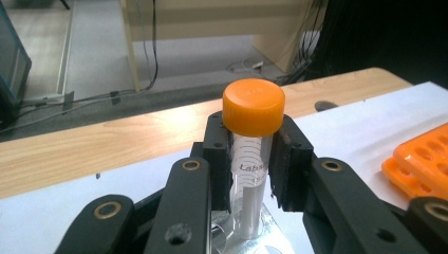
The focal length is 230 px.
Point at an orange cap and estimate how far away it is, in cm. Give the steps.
Location: (253, 96)
Edge pixels: (223, 107), (283, 107)
Apparent size = 283 - 223 = 60 px
Physical size ~ 2.3 cm
Depth = focal length * physical size / apparent size = 230 * 2.3 / 60 = 8.8 cm
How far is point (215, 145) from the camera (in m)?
0.081
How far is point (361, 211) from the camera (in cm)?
5.3
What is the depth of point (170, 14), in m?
1.278
